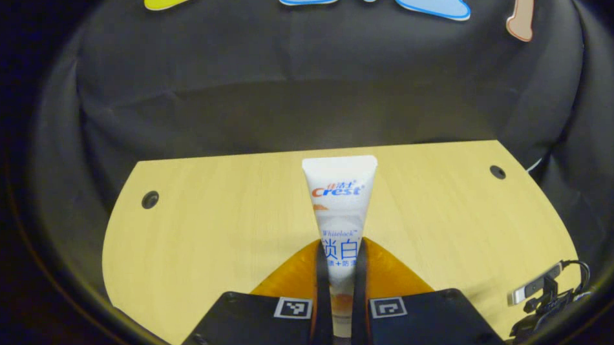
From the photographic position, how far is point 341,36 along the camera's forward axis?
291mm

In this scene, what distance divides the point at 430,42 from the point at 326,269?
1.462 feet

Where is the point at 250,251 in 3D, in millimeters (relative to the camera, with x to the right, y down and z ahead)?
(-101, 154, 320)

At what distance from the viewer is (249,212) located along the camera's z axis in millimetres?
384

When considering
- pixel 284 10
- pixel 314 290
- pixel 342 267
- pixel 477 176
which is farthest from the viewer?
pixel 477 176

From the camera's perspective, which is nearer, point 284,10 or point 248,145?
point 284,10

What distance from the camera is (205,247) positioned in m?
0.322

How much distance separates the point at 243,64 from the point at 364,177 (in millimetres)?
385

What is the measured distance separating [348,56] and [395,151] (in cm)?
29.2

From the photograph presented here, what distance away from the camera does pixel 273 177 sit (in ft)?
1.489

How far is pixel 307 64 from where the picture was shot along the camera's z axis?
1.116ft

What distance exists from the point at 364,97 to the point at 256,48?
251 mm

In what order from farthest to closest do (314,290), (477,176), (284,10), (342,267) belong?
(477,176) > (284,10) > (342,267) > (314,290)

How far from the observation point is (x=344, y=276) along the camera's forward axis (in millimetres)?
118

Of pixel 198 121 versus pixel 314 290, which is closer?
pixel 314 290

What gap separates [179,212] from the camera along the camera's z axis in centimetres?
38.4

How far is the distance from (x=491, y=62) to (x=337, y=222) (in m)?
0.537

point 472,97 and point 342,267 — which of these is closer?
point 342,267

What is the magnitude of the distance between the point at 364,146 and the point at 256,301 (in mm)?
469

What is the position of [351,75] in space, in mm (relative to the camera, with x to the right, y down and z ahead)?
(81, -213, 350)

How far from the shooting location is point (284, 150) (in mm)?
497

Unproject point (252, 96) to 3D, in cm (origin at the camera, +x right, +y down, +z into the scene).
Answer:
(-12.1, -17.7, 39.7)

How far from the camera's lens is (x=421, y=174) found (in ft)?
1.396
